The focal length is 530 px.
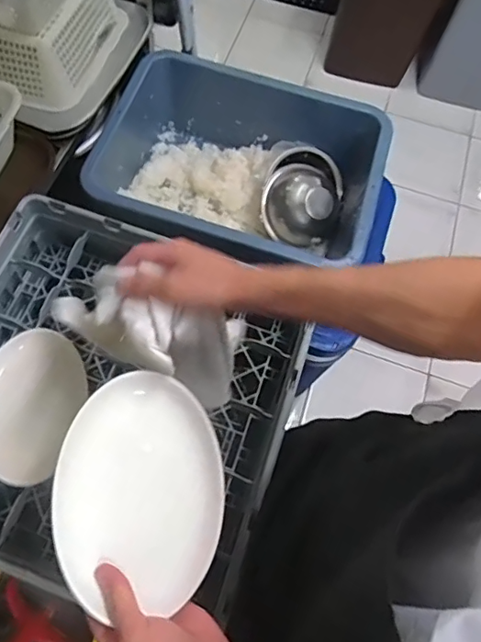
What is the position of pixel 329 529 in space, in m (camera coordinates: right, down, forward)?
(0.063, 0.149, 0.399)

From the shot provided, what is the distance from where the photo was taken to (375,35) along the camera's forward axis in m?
1.842

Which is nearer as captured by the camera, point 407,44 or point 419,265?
point 419,265

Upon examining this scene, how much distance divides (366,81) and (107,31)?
1.280m

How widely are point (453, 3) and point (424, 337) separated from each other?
1701mm

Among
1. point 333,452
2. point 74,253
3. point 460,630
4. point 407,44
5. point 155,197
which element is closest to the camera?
point 460,630

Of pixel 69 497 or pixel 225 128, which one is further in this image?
pixel 225 128

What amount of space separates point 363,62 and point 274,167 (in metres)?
1.157

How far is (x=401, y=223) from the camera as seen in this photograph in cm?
175.2

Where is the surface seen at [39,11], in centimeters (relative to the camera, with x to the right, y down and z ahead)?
(-34.1, -52.6, 85.1)

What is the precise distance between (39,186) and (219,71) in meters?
0.443

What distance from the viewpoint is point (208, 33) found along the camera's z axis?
6.539 feet

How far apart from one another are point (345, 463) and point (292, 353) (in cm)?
32.1

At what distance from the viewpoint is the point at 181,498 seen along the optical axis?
0.481m

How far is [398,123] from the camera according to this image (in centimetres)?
186.4

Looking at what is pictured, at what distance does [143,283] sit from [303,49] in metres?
1.770

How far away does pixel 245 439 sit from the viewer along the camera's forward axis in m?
0.832

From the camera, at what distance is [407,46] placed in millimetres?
1869

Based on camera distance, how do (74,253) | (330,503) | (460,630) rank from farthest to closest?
1. (74,253)
2. (330,503)
3. (460,630)

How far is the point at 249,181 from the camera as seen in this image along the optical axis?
1.131m

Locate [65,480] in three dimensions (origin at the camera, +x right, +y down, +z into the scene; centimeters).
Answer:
(-15.5, 13.9, 46.3)

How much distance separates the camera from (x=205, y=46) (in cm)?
199.9

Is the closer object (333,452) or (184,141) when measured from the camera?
(333,452)
